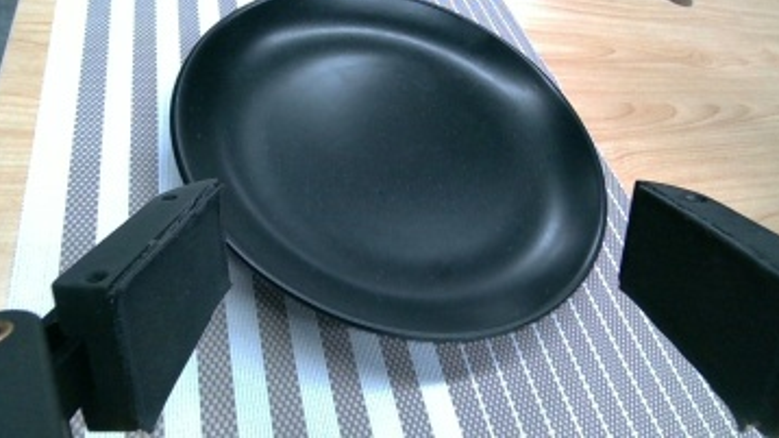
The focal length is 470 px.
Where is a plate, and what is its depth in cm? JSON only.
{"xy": [390, 138], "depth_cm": 25.0}
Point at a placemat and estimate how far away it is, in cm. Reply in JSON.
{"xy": [292, 375], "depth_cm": 17.3}
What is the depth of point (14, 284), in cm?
16.5
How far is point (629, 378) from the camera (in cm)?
21.0
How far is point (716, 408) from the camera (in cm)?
21.3
